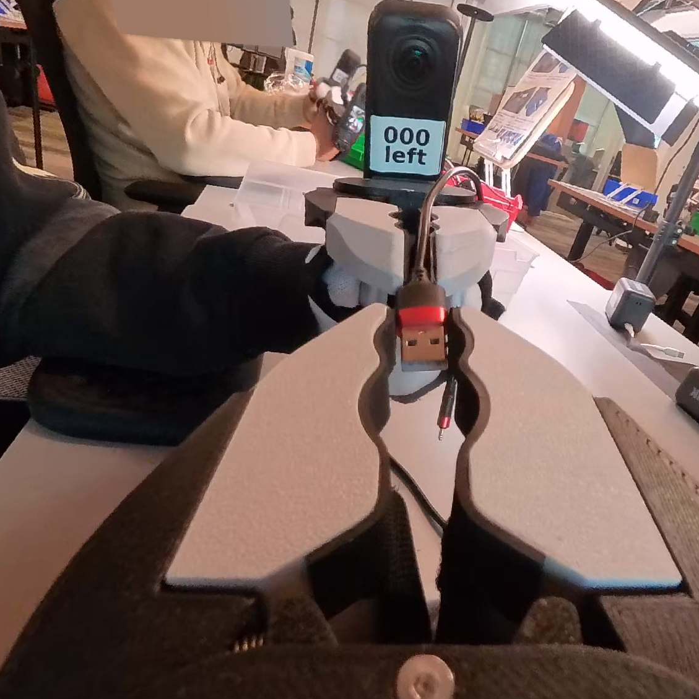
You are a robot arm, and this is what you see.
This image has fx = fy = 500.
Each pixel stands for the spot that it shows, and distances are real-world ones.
Please compute the straight-line distance between the point at x=402, y=269 and the point at x=286, y=295.
Answer: Just about 16.7 centimeters.
How much further away from here is the point at x=541, y=358 than the point at x=263, y=564?
Answer: Just about 3.3 centimeters.
Which is nearer to the camera, would you say: the point at x=402, y=269 or the point at x=318, y=455?
Answer: Pretty sure it's the point at x=318, y=455.
Measure the point at x=318, y=455 to the point at x=18, y=246, straight line.
Answer: 33.2 centimeters
